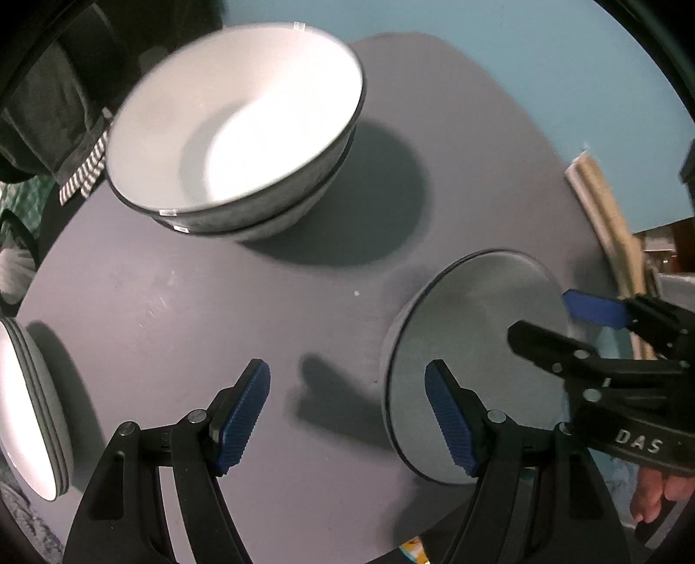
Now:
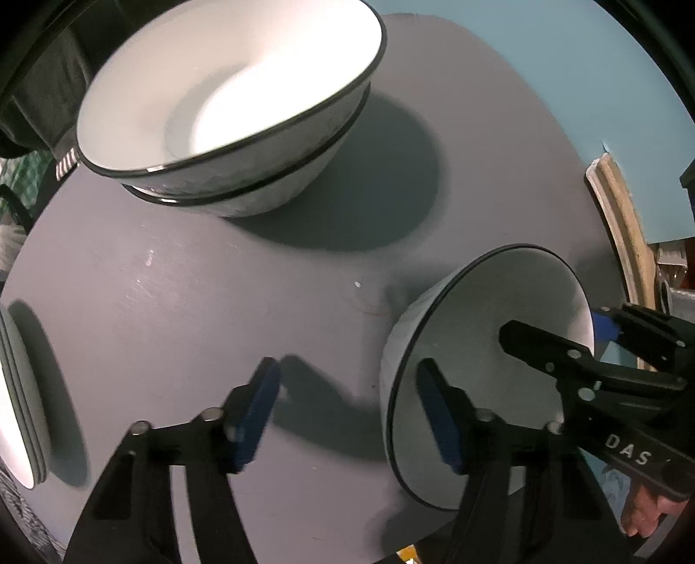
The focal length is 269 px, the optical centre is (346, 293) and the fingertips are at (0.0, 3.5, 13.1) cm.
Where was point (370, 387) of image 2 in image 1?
[372, 383]
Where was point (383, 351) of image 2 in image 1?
[381, 350]
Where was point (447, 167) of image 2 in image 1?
[431, 181]
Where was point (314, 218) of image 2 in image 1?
[315, 238]
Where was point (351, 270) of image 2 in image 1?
[350, 281]
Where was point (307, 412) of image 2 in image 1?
[315, 407]
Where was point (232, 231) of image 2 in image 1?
[245, 252]
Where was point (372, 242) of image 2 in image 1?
[368, 255]
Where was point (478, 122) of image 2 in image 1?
[460, 135]
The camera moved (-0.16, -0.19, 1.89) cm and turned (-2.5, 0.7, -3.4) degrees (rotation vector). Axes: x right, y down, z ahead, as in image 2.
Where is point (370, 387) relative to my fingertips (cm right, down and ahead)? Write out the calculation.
Match in image 1: (372, 383)
Lens distortion: small
Without the rotation = (372, 383) rotated by (2.5, -0.7, 3.4) degrees = (363, 371)
Shift in y = 371 - 387 = -16 px
Pixels from centre = 371 - 293 = 78 px
Depth = (focal length * move down - pixels from centre * move ahead) / shift = (269 * (-0.19) - 78 * 1.89) / (-16) = (-51.11 - 147.42) / (-16) = -198.53 / (-16) = 12.4 cm
Right of the camera: about 1.2 cm
Down from the camera: about 4.6 cm
Offset = (right, down, depth) - fingertips = (1.2, 4.6, 12.4) - (0.0, 3.5, 13.1) = (1.2, 1.1, -0.7) cm
Between the fingers? yes
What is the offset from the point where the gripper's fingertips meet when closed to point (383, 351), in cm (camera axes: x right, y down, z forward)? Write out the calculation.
Match in image 1: (381, 350)
Lens distortion: small
Without the rotation = (381, 350) rotated by (2.5, -0.7, 3.4) degrees = (374, 340)
Shift in y = 340 - 351 = -11 px
Pixels from centre = 340 - 293 = 47 px
Depth = (focal length * move down - pixels from centre * move ahead) / shift = (269 * (-0.19) - 47 * 1.89) / (-11) = (-51.11 - 88.83) / (-11) = -139.94 / (-11) = 12.7 cm
Right of the camera = (x - centre x) * depth / focal length = (383 - 346) * 12.7 / 269 = 1.7 cm
Down from the camera = (y - centre y) * depth / focal length = (351 - 293) * 12.7 / 269 = 2.7 cm
Offset = (right, down, depth) - fingertips = (1.7, 2.7, 12.7) - (0.0, 3.5, 13.1) = (1.7, -0.8, -0.4) cm
Between the fingers? yes
